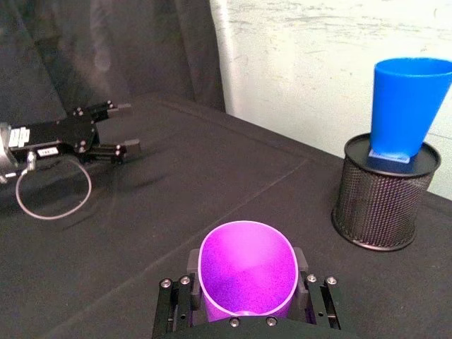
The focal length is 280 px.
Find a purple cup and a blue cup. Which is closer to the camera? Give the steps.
Purple cup: pixel (247, 264), depth ≈ 17.2 cm
Blue cup: pixel (412, 86), depth ≈ 22.4 cm
Compare the depths: 17.2 < 22.4
Answer: purple cup
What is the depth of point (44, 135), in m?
0.348
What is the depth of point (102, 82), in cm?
79.5
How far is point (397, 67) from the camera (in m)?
0.269
